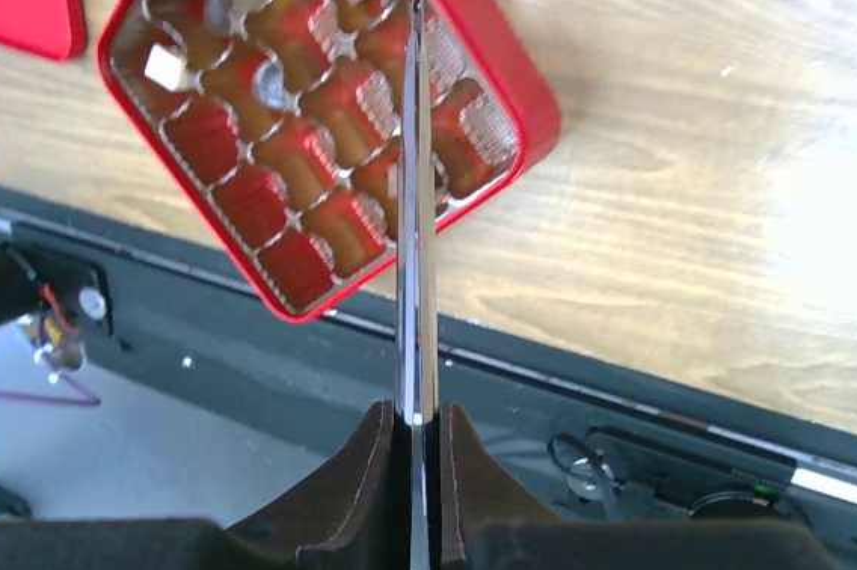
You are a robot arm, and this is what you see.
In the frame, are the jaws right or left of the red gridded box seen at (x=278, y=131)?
Right.
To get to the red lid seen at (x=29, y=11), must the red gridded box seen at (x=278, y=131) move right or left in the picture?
Left.
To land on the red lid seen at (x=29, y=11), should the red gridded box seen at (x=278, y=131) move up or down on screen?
Up.
